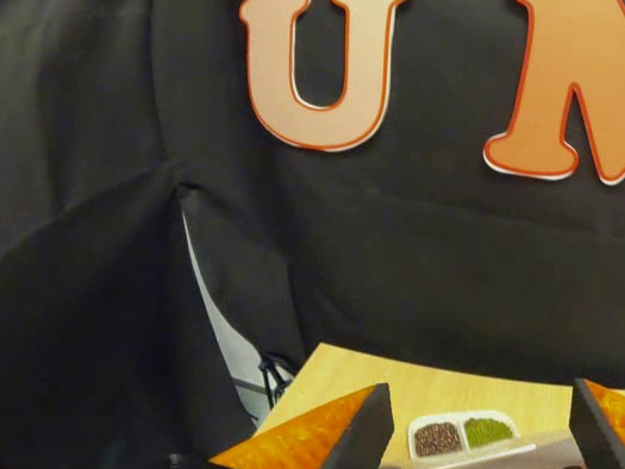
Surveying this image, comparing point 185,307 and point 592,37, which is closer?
point 592,37

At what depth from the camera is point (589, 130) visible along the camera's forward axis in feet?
1.03

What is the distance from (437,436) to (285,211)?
45.9 cm

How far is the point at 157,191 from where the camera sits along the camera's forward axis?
727 mm

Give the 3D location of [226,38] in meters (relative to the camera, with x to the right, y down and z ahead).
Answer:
(-0.186, -0.360, 0.568)

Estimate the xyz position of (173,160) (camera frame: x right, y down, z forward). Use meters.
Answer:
(-0.298, -0.161, 0.732)

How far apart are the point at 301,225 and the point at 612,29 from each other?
1.806ft

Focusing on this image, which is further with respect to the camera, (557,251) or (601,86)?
(557,251)

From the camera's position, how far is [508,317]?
1.560ft

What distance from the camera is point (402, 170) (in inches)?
18.89

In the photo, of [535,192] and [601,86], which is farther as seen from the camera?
[535,192]

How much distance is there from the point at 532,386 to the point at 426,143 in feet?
1.43

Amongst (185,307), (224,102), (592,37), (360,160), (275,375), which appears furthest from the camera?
(275,375)

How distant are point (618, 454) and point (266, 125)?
60.6cm

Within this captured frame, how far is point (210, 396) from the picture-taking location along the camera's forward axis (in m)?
0.93

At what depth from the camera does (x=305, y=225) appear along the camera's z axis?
641 millimetres

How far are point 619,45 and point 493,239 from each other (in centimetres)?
31.4

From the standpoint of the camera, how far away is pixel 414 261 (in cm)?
53.2

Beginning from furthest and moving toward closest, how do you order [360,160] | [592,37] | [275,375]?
[275,375] → [360,160] → [592,37]

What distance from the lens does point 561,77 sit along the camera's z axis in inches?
12.04

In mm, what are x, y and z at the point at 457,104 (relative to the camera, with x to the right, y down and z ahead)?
(156, -174, 394)

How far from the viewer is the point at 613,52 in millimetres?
259

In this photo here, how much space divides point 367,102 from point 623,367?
595 millimetres
